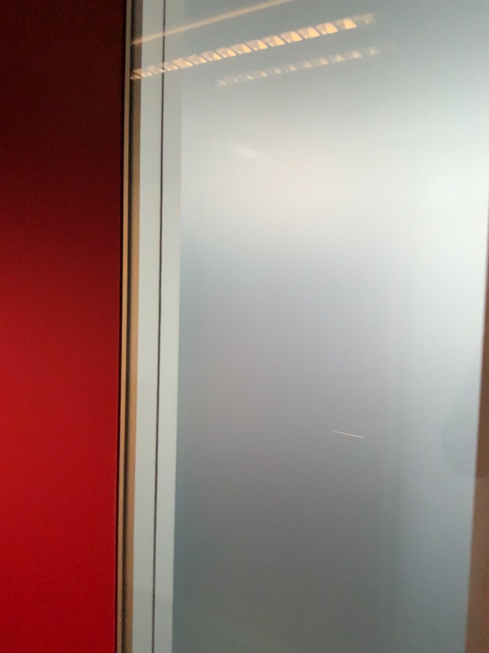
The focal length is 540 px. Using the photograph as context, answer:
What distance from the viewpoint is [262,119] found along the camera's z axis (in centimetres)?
72

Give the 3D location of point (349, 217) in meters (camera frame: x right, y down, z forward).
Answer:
(0.13, -0.13, 0.67)

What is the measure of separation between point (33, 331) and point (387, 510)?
1.85 ft

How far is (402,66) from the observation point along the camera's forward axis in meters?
0.62

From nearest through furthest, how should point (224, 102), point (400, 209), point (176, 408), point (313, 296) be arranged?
point (400, 209) → point (313, 296) → point (224, 102) → point (176, 408)

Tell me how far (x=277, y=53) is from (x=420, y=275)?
0.35 meters

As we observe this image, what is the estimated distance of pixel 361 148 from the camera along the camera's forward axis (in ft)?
2.15

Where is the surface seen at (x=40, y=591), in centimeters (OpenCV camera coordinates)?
(-31, 42, 83)

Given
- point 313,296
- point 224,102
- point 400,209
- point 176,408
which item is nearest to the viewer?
point 400,209

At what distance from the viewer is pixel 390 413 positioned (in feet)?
2.12

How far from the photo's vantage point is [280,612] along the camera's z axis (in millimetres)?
732

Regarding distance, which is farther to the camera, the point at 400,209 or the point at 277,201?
the point at 277,201

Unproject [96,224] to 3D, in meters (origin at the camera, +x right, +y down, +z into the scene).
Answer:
(-0.20, -0.13, 0.75)

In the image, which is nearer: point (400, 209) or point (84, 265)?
point (400, 209)

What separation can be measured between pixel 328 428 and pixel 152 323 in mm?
277

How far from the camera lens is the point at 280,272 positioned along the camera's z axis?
0.72 meters

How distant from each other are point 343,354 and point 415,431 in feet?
0.40

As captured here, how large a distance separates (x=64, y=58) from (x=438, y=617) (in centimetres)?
87

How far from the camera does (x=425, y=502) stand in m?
0.63

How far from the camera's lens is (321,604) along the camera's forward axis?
699 mm

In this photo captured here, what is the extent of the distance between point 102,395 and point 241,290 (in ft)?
0.79

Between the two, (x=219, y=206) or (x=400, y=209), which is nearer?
(x=400, y=209)

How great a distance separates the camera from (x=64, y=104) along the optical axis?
30.4 inches
